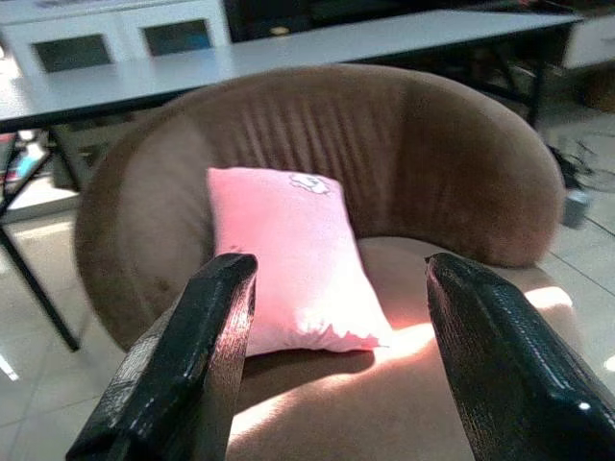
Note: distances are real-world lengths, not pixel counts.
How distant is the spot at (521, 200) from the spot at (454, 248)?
roughly 0.174 meters
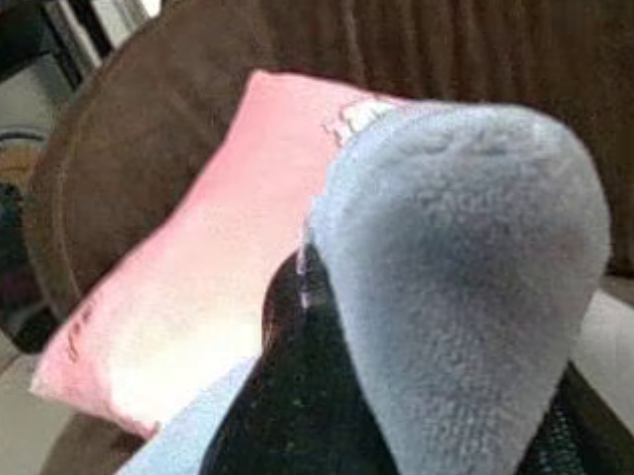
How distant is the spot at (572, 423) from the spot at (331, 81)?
roughly 0.779 meters
